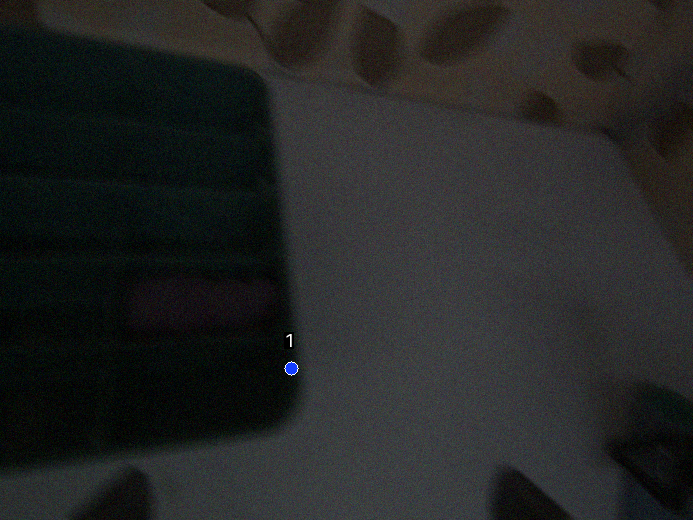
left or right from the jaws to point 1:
Left
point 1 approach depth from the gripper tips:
129 millimeters
